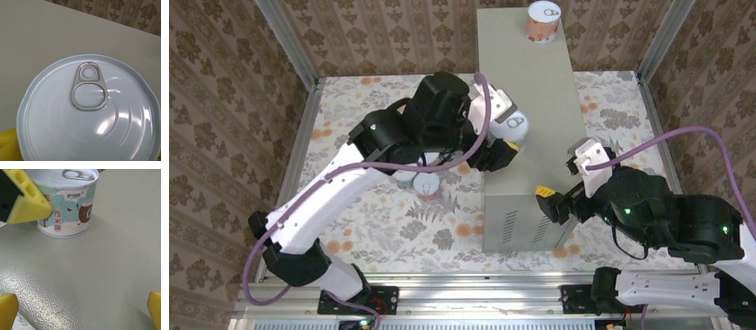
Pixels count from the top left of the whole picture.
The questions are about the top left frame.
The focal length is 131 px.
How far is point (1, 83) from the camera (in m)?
0.15
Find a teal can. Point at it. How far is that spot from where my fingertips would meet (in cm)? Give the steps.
Where the fingertips would meet: at (88, 128), depth ≈ 9.4 cm
Teal can: at (89, 114), depth ≈ 7.1 cm
Forward = object depth - fingertip depth = 7.1 - 9.4 = -2.3 cm
Right of the fingertips ≈ 0.0 cm
Down from the fingertips ≈ -1.6 cm
Distance = √(forward² + right² + down²) = √((-2.3)² + 0.0² + (-1.6)²) = 2.8 cm
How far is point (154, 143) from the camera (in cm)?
6.5
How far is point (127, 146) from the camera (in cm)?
6.3
